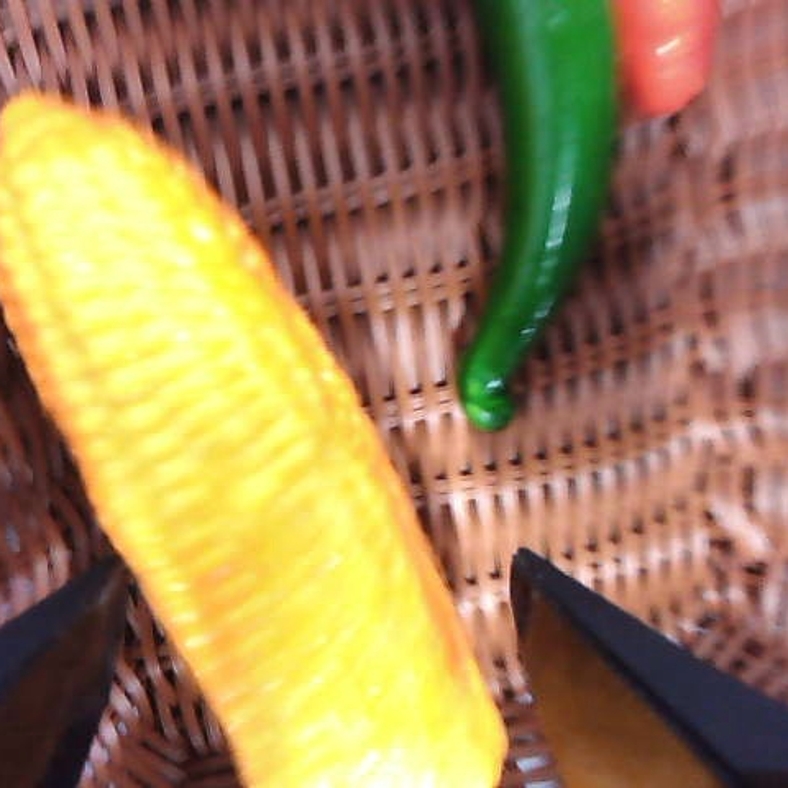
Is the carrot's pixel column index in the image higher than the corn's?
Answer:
Yes
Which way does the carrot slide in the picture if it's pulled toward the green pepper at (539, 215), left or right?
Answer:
Left
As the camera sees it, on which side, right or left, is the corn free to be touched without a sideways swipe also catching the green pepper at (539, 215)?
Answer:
Left
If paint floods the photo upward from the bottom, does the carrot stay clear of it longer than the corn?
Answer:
Yes
